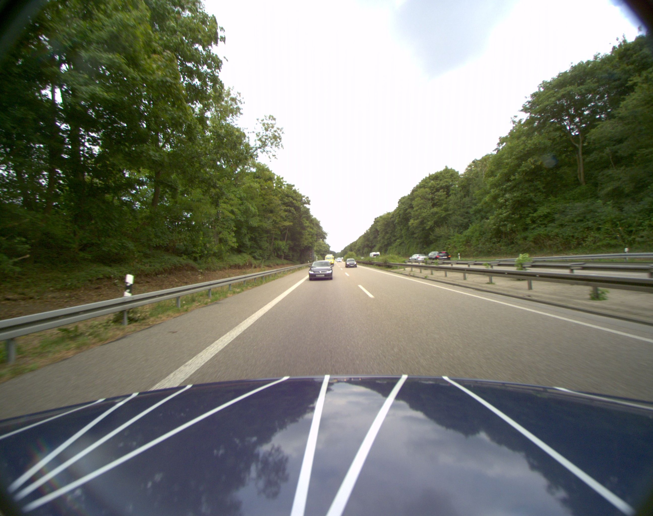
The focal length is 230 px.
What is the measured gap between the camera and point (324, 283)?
1531cm

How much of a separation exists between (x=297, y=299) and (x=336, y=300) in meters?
1.69

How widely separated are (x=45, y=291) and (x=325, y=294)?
9596 mm

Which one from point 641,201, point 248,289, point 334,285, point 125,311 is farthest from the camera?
point 641,201

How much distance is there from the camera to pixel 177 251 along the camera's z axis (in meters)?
16.7

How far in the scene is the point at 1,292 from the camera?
6.56 meters

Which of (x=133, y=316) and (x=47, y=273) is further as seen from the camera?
(x=47, y=273)

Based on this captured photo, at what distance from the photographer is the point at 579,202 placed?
25204 millimetres

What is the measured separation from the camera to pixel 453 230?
151 feet

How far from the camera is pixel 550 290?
833cm

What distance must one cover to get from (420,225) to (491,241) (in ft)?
73.0

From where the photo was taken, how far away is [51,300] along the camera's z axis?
7221 mm

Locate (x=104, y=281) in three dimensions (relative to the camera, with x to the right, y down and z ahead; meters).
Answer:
(-8.98, 0.84, 9.21)

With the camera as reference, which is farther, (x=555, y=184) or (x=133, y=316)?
(x=555, y=184)

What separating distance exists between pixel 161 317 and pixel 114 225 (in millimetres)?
6192

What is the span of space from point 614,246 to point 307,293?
27.0m

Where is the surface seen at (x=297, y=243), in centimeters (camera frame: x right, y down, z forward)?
(-666, -367, 4967)

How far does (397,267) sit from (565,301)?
18612 millimetres

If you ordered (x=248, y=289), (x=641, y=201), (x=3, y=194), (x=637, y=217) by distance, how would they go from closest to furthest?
(x=3, y=194), (x=248, y=289), (x=637, y=217), (x=641, y=201)

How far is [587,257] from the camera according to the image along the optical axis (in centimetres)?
1832

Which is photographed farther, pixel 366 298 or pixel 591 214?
pixel 591 214

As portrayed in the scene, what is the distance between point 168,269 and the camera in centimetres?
1268

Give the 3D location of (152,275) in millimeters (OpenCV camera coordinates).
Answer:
(-8960, 736, 11690)
